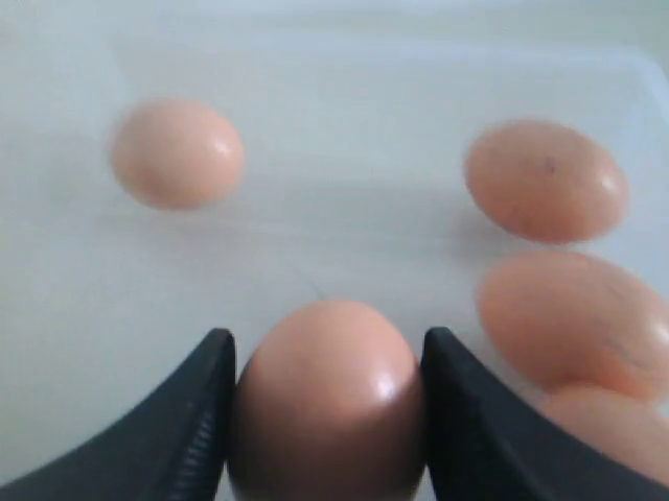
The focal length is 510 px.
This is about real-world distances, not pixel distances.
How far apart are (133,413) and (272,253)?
6.87 inches

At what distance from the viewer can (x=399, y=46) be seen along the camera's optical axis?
15.20 inches

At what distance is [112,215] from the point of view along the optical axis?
27.9 centimetres

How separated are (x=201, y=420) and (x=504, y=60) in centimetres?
35.3

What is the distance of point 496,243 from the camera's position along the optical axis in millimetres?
252

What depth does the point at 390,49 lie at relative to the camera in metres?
0.385

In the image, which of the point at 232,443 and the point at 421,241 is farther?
the point at 421,241

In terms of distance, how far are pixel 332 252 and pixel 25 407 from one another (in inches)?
5.67

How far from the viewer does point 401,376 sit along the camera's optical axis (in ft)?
0.319

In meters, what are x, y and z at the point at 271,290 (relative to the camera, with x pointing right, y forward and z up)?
(-0.028, 0.238, -0.029)

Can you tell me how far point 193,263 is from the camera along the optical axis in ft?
0.822

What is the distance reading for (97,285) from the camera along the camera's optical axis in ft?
0.806

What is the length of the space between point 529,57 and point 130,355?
0.325m

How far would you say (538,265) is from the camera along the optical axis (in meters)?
0.203

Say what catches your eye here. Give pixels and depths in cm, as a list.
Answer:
- held egg (329, 401): 8.9 cm

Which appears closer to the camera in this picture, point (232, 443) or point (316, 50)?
point (232, 443)

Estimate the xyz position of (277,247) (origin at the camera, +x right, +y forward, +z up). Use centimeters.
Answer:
(-2.8, 25.8, -1.0)

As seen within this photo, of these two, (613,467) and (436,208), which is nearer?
(613,467)
